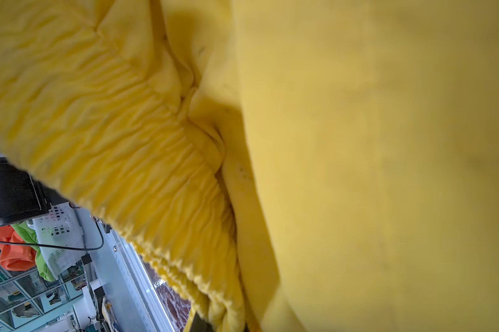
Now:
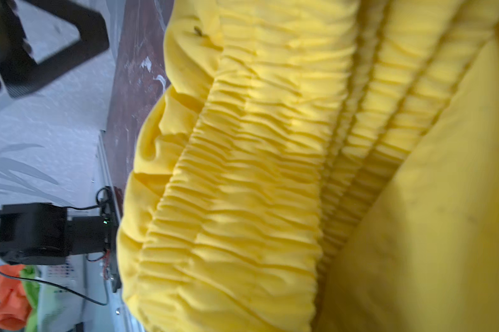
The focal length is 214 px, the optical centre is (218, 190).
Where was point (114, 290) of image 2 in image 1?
[107, 231]
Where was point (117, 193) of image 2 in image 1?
hidden
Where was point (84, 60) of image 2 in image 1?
out of view
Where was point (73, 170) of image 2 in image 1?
hidden
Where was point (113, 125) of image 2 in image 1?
hidden
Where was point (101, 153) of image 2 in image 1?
hidden
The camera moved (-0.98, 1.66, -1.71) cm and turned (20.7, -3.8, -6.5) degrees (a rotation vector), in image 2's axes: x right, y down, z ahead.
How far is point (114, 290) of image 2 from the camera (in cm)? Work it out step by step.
In image 1: (107, 231)
Lens distortion: small, but non-square pixels can throw off triangulation
Depth by eye ≈ 35.4 cm
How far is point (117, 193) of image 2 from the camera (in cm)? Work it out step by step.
In image 1: hidden, so can't triangulate
Depth by eye ≈ 40.7 cm
